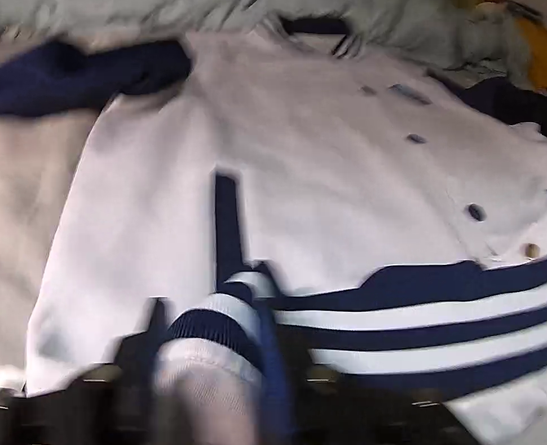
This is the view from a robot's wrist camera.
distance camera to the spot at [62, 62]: 10 inches
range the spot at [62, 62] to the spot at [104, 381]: 12 inches
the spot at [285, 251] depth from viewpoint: 7 inches
